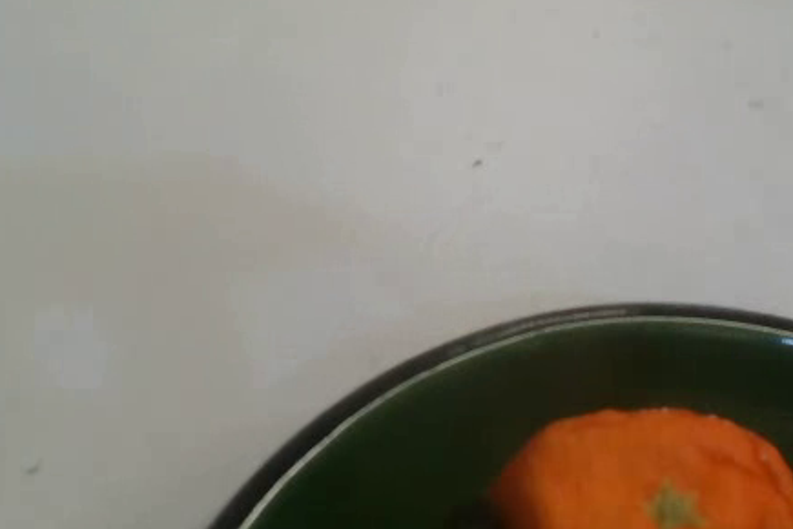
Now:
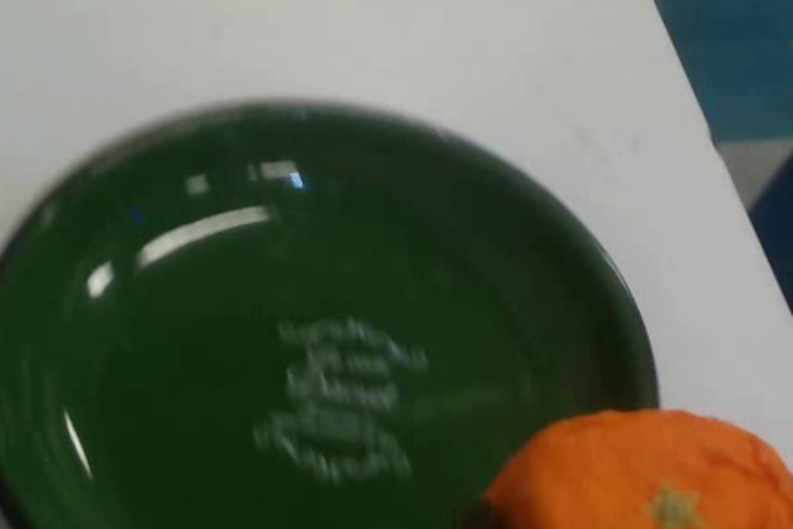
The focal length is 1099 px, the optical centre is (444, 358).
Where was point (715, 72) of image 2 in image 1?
out of view
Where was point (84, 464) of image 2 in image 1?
out of view
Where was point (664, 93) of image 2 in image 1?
out of view
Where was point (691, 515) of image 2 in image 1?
moved
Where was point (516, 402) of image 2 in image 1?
out of view
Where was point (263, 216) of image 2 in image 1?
hidden
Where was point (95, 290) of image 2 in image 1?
out of view
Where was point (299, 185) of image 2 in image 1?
hidden
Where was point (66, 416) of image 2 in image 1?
out of view
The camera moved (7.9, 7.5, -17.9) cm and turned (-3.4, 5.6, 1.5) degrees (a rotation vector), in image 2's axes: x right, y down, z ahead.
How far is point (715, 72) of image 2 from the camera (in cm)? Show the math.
Same point in image 1: out of view, so can't triangulate
Depth by eye ≈ 122.9 cm
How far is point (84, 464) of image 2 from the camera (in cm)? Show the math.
Same point in image 1: out of view, so can't triangulate
Depth by eye ≈ 34.5 cm
